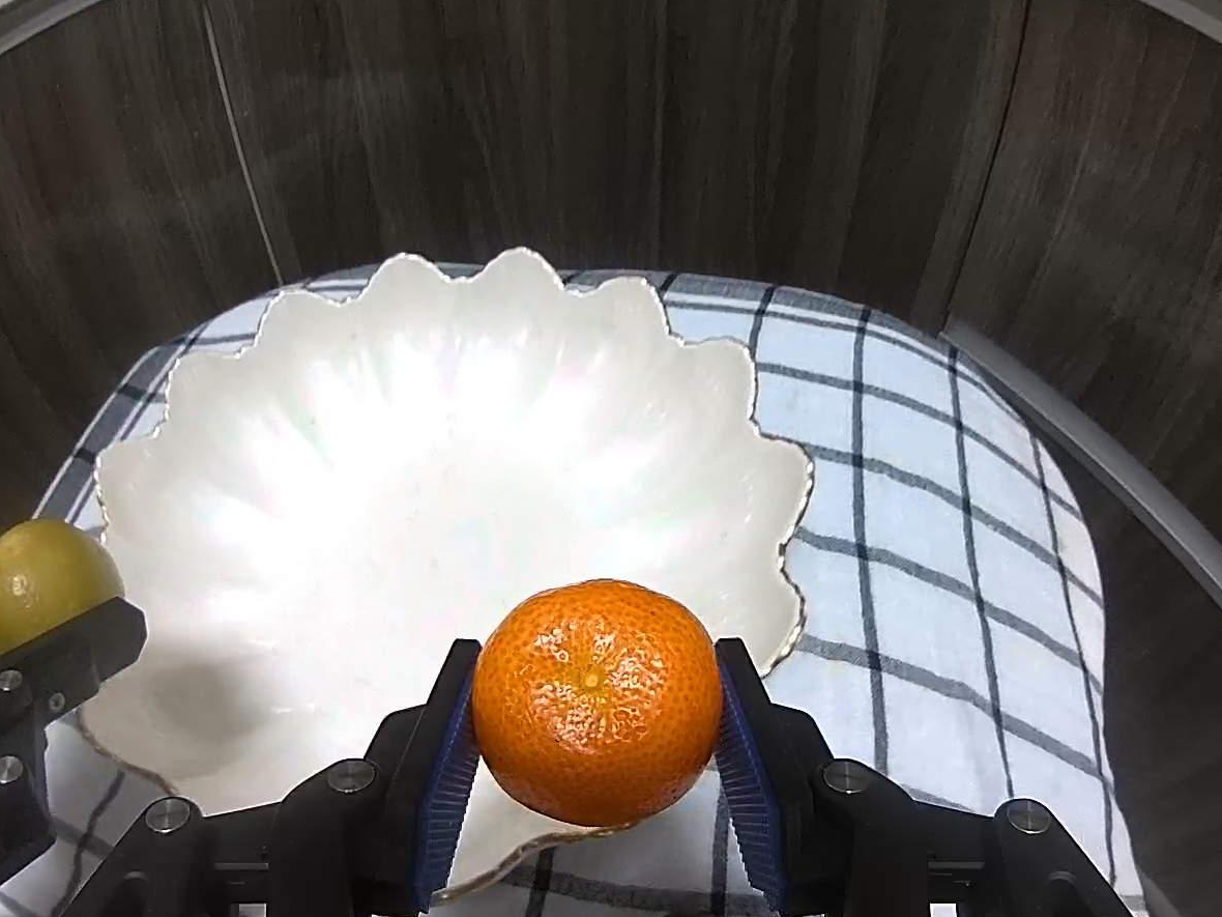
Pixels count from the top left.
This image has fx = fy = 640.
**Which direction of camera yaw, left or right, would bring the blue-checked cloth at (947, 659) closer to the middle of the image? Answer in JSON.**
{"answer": "right"}

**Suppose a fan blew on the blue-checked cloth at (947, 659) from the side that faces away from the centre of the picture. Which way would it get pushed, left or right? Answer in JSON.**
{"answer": "left"}

